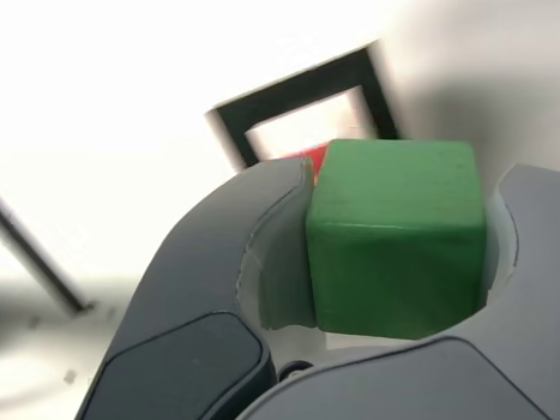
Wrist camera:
Determine whether the spot at pixel (438,69) is positioned farther from the camera than the spot at pixel (155,327). Yes or no?
yes
If I'm looking through this camera, how far away is the spot at pixel (344,29) in cm? A rough figure will do.
The depth is 23 centimeters.
What's the depth of the spot at pixel (128,107) in this frame in cm? A rough figure will do.
The camera is 27 centimeters from the spot at pixel (128,107).
How far from the camera would you say the spot at pixel (371,133) is in cm? A rough figure will do.
About 25 centimeters.
Looking at this photo, what's the depth of the spot at pixel (61,151) in cm? A rough figure will do.
Close to 30 centimeters.
